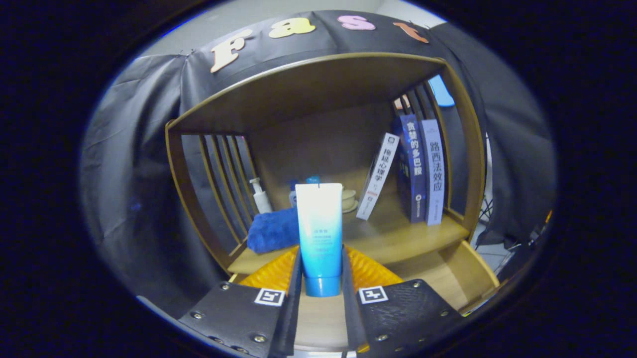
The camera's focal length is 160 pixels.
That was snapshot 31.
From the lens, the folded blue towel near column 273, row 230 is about thirty-five centimetres away.
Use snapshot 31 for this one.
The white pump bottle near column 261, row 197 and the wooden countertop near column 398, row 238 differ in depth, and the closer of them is the wooden countertop.
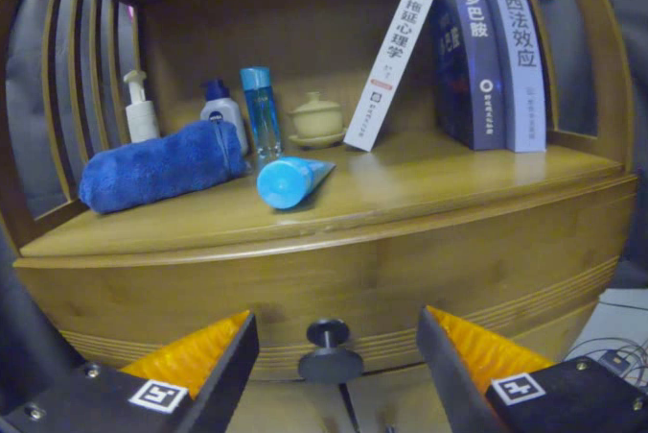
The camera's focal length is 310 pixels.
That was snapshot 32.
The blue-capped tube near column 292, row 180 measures four centimetres across.
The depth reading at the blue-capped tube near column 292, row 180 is eighteen centimetres.
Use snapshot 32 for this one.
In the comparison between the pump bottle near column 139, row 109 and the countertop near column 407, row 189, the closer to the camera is the countertop.
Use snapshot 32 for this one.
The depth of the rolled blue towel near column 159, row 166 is twenty-five centimetres.
